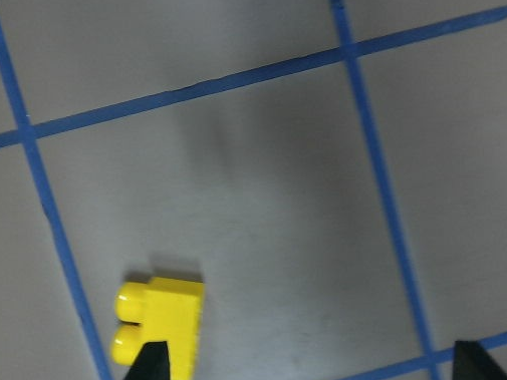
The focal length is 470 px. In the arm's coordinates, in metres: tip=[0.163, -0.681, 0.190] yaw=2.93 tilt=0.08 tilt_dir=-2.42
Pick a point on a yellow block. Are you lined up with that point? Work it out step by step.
Yellow block: pixel (162, 306)
Going straight down, the gripper lands at: (284, 248)
Error right in the picture ≈ -0.084 m
Error up in the picture ≈ -0.031 m
Picture right, in the arm's axes = (cos(yaw), sin(yaw)) = (cos(2.93), sin(2.93)) = (-0.978, 0.210)
Picture up, in the arm's axes = (-sin(yaw), cos(yaw)) = (-0.210, -0.978)
Move = error right * picture right + error up * picture up = -0.084 * (-0.978, 0.210) + (-0.031) * (-0.210, -0.978) = (0.089, 0.013) m
Goal = tip + move = (0.163, -0.681) + (0.089, 0.013) = (0.252, -0.668) m
Distance to move = sqrt(0.089^2 + 0.013^2) = 0.090 m
Lined up (within 0.02 m)? 0.090 >= 0.02, so no
